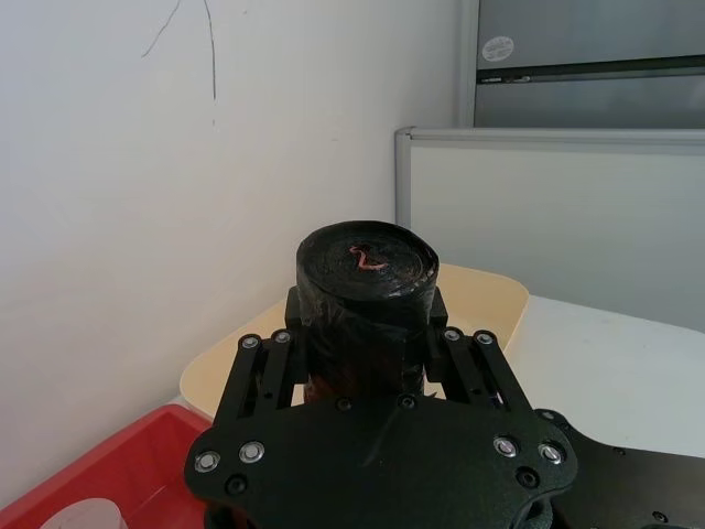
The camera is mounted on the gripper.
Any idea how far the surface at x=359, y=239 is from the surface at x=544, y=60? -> Measured in 3D, the distance from the surface at x=359, y=239 to the surface at x=544, y=60 is 0.882 m.
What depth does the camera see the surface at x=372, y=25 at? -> Seen from the camera, the surface at x=372, y=25 lies at a depth of 0.622 m.
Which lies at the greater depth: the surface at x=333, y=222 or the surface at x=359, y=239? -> Of the surface at x=333, y=222 and the surface at x=359, y=239, the one sitting further away is the surface at x=333, y=222.
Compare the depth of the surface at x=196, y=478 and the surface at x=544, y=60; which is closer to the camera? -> Between the surface at x=544, y=60 and the surface at x=196, y=478, the nearer to the camera turns out to be the surface at x=196, y=478.
